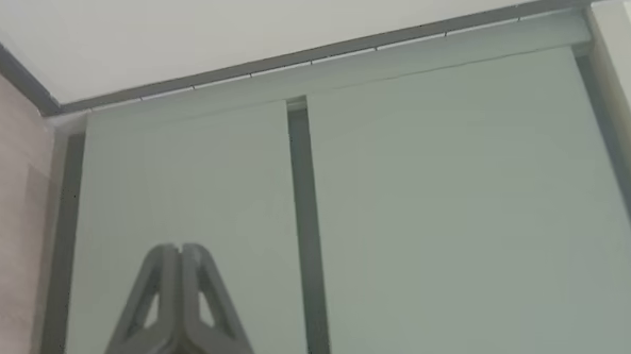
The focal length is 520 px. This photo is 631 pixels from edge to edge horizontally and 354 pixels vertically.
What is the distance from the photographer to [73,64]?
0.860 m

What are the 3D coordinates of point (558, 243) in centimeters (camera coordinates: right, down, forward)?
(29.1, 8.4, 71.0)

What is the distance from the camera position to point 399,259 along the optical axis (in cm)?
73.2

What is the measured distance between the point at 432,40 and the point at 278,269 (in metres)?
0.423

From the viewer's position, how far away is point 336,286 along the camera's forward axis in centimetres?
73.0

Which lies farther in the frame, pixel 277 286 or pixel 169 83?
pixel 169 83

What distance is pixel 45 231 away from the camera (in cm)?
89.1

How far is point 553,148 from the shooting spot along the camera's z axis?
2.520 ft

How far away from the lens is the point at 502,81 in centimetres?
82.2

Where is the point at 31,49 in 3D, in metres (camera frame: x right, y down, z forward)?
(-0.469, -0.220, 0.820)

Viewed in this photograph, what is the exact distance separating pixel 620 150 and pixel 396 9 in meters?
0.348

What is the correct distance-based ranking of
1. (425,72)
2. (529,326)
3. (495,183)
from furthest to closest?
1. (425,72)
2. (495,183)
3. (529,326)

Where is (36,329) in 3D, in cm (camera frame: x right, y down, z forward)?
(-47.2, 25.9, 80.4)

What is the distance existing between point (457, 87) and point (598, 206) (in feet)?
0.803

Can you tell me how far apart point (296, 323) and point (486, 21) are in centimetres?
51.8

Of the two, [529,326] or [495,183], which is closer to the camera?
[529,326]

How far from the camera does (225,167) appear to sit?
0.844 metres

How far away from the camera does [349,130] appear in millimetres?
833

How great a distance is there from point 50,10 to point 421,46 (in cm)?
57.0

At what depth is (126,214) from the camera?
2.737 feet

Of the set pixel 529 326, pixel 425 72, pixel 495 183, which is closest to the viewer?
pixel 529 326

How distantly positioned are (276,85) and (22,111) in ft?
1.533

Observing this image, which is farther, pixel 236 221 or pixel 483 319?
pixel 236 221
